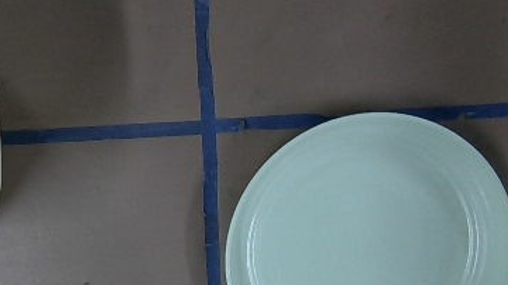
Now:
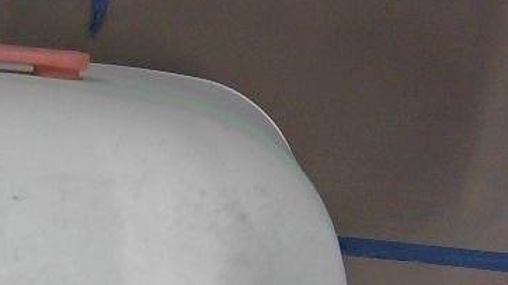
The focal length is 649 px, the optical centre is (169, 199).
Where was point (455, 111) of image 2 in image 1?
[107, 21]
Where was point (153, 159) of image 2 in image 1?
out of view
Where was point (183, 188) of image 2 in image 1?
out of view
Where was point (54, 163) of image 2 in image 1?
out of view
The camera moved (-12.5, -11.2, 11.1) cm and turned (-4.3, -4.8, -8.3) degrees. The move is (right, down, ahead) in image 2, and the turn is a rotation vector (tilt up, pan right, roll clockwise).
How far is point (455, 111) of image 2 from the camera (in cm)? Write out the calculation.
In image 1: (107, 21)
Lens distortion: small
Corrected for the turn = (107, 21) rotated by (4.3, 4.8, 8.3) degrees = (191, -35)
Shift in x = 191 - 455 = -264 px
Pixels from centre = 191 - 169 = 22 px
Depth = (focal length * move right - pixels from centre * move ahead) / shift = (649 * (-12.5) - 22 * 11.1) / (-264) = (-8112.5 - 244.2) / (-264) = -8356.7 / (-264) = 31.7 cm
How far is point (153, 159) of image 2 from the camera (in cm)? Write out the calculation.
In image 1: out of view, so can't triangulate
Estimated depth: about 15.6 cm
